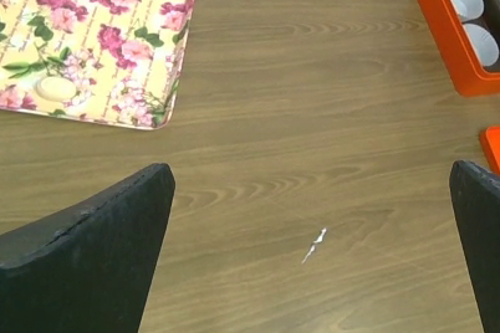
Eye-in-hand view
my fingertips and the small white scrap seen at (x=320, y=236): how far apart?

40.3 cm

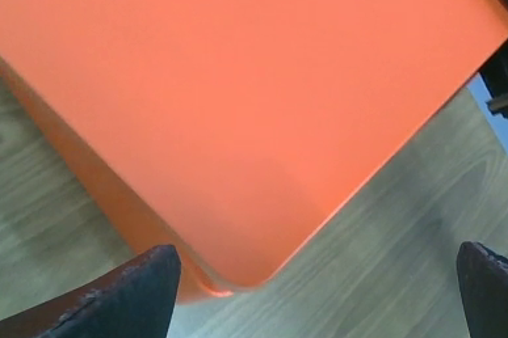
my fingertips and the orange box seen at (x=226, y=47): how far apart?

11.0 cm

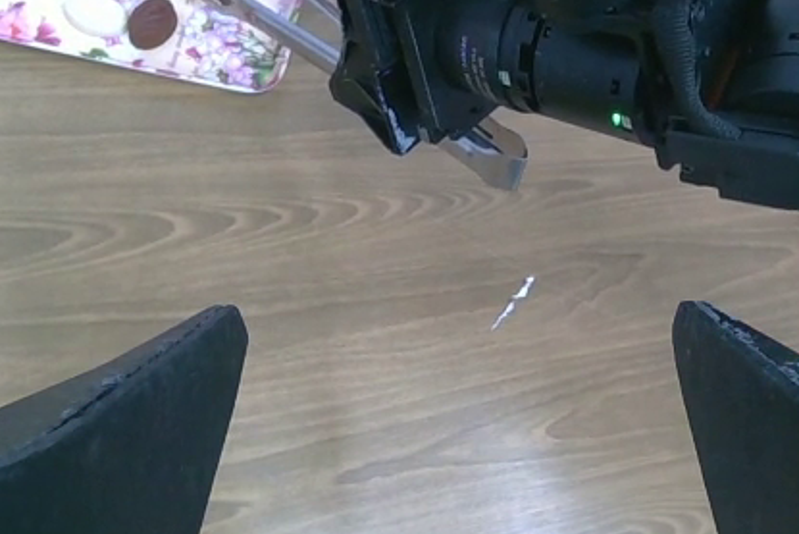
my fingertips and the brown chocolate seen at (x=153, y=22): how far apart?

41.5 cm

